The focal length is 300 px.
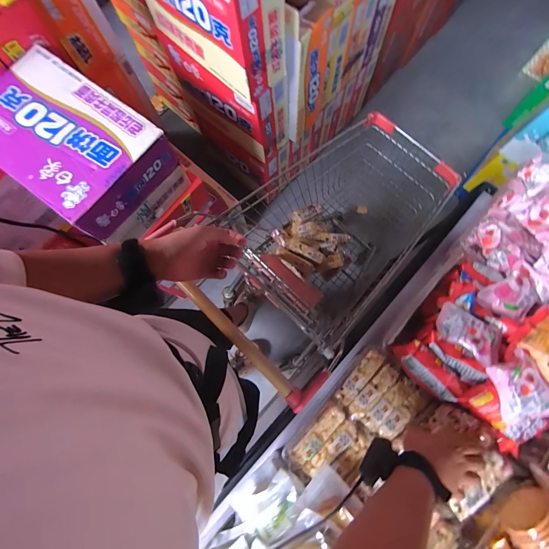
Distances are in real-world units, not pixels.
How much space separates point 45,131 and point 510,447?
3.892ft

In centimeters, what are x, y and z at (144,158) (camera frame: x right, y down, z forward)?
(-30.2, -26.9, 70.4)

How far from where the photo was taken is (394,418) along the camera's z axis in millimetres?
580

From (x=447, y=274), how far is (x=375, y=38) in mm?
1358

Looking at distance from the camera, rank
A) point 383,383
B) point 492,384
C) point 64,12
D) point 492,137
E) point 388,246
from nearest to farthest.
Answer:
point 492,384 < point 383,383 < point 64,12 < point 388,246 < point 492,137

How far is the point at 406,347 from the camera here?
0.576 metres

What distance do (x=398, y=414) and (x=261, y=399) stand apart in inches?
36.65

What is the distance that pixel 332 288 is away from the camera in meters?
1.114

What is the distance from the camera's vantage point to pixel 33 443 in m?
0.180

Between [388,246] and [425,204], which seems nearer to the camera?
[425,204]

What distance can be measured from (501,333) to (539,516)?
273 mm

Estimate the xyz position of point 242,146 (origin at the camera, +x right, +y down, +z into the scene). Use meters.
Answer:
(-0.141, -0.572, 1.352)

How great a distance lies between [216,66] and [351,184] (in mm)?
624

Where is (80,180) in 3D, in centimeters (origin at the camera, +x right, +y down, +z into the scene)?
(-44.0, -21.3, 68.7)

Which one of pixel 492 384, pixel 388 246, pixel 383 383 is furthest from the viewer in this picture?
pixel 388 246

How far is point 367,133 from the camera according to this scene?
102.6cm

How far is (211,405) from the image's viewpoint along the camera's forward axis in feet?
1.245

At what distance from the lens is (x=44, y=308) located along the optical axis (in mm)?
272

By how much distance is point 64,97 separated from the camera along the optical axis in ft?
2.526

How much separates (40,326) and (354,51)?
63.02 inches

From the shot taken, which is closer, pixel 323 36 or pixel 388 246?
pixel 323 36

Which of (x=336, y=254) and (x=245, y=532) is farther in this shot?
(x=336, y=254)

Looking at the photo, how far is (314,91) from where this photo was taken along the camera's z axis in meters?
1.177
